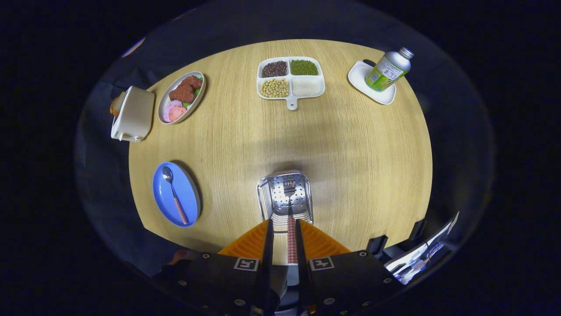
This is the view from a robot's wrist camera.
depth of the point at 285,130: 0.297 metres
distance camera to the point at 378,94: 0.261 metres
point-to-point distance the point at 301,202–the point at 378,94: 0.351 metres
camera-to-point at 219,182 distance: 0.315 metres
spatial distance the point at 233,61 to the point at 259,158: 0.386 metres
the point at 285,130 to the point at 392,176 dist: 0.277 metres
